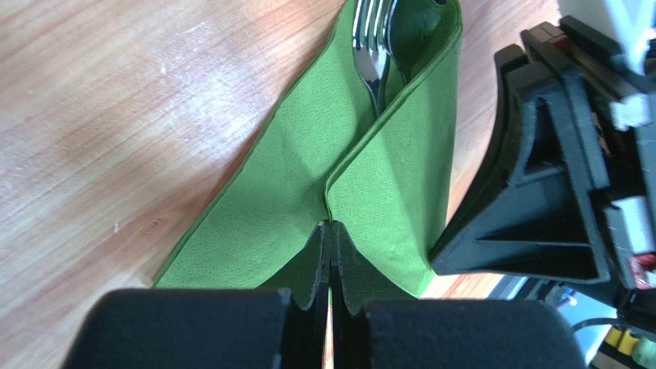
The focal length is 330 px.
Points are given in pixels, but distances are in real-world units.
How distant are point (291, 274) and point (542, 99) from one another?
96 millimetres

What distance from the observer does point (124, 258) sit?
0.404ft

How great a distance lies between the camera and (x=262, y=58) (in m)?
0.132

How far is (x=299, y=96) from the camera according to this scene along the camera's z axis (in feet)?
0.472

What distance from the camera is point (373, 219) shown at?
17.2 centimetres

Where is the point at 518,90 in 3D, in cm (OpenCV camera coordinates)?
(6.2, -3.3, 11.1)

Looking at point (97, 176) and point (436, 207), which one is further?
point (436, 207)

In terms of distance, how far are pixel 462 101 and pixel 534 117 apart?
0.108 meters

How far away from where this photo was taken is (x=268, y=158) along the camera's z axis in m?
0.144

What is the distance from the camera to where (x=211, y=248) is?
0.457ft

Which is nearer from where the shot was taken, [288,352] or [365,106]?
[288,352]

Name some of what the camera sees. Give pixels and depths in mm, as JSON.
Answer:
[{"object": "fork", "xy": [372, 46], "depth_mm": 157}]

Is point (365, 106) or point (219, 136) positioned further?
point (365, 106)

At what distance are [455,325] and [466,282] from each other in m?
0.289

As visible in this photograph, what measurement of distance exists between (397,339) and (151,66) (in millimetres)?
119

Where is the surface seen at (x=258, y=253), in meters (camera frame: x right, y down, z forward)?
(-0.034, 0.030, 0.152)

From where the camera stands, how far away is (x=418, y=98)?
0.544ft

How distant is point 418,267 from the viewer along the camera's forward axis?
0.190 metres
